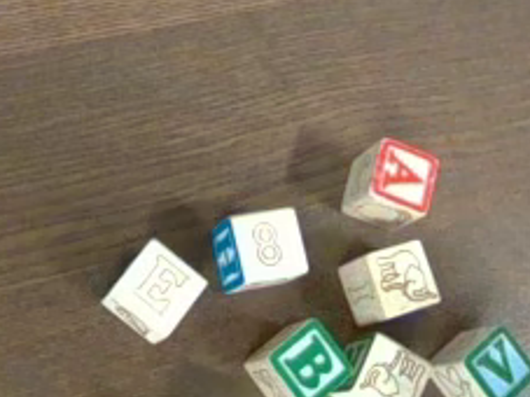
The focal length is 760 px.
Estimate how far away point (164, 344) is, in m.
0.345
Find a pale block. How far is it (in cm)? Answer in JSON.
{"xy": [159, 288], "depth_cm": 31.7}
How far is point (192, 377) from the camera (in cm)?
34.5
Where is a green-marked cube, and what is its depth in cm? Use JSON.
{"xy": [300, 367], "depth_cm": 32.5}
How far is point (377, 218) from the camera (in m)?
0.369
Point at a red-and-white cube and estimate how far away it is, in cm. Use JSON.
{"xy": [393, 173], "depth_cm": 35.1}
